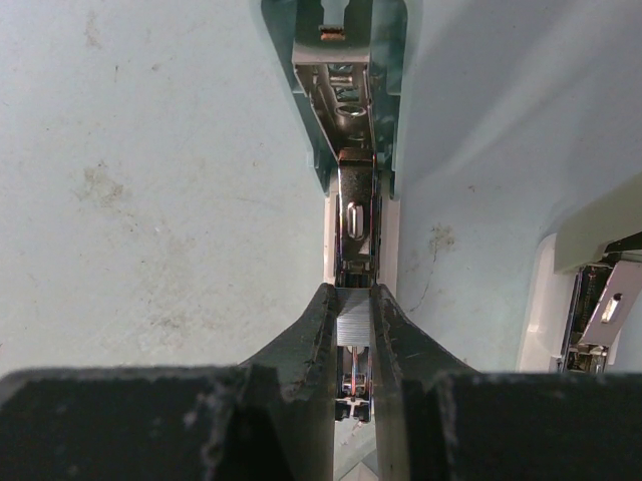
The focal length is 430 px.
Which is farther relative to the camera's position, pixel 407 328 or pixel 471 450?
pixel 407 328

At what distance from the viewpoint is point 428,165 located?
0.171 m

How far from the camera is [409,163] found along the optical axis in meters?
0.172

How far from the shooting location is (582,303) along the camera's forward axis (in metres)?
0.138

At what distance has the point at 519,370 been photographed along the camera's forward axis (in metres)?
0.175

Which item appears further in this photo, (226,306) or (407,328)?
(226,306)

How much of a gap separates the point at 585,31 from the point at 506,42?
30 millimetres

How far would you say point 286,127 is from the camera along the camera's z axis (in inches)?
7.04

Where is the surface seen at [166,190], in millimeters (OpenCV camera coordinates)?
(-66, -21, 192)

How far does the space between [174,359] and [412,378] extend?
0.518ft

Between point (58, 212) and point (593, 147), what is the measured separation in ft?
0.749

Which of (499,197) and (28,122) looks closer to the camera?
(499,197)

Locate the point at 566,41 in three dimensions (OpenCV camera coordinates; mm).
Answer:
(94, -76, 156)

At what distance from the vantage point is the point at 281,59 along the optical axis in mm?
69

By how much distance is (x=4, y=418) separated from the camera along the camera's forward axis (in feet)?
0.113

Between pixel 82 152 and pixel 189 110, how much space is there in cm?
5.2

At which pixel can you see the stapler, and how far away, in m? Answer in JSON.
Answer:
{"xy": [353, 195], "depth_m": 0.132}

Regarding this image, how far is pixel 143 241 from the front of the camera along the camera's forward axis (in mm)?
197
